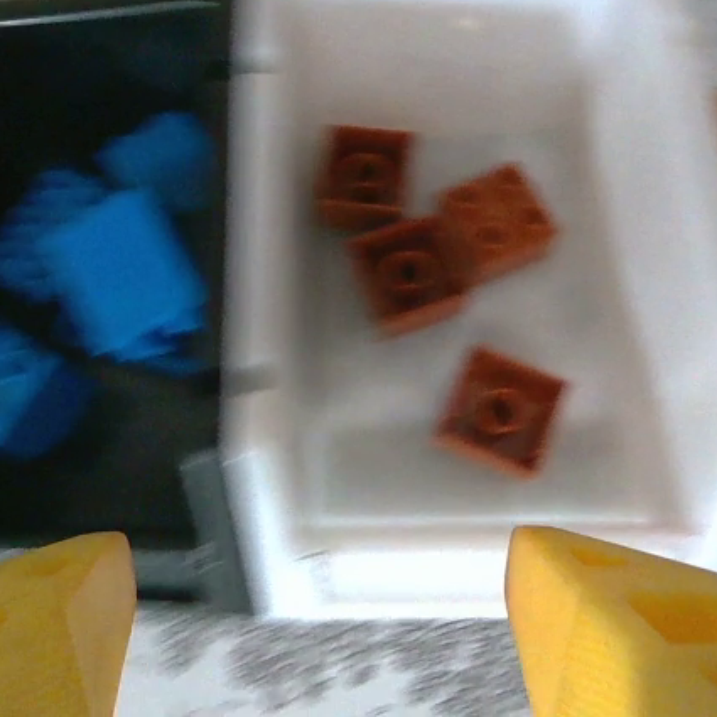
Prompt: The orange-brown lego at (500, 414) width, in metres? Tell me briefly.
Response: I'd say 0.03m.

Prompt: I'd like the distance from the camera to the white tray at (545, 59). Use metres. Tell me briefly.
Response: Estimated at 0.22m.

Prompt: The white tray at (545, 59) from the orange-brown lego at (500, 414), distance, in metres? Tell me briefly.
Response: Roughly 0.12m in a straight line.

